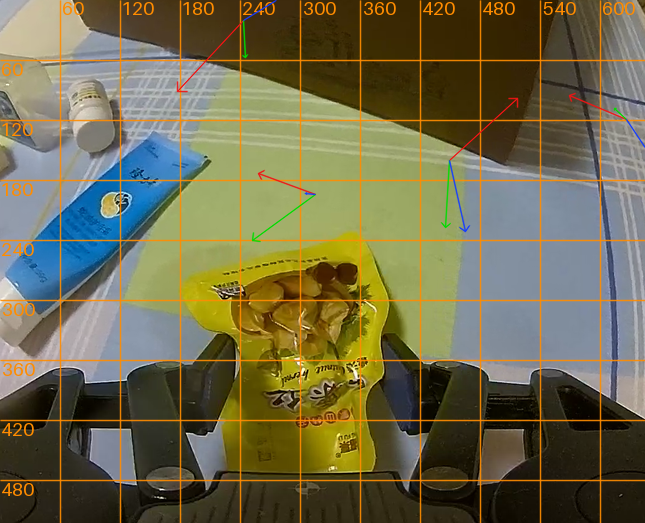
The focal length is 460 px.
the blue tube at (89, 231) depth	8 in
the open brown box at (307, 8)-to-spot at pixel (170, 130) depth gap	2 in
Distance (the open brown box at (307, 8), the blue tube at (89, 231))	6 in
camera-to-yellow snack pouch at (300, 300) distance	6 in
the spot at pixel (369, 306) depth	6 in
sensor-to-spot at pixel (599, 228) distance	8 in
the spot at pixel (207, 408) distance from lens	4 in
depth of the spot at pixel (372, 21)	7 in
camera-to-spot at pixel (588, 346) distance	7 in
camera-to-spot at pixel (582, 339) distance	7 in
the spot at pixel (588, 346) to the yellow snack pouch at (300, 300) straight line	5 in
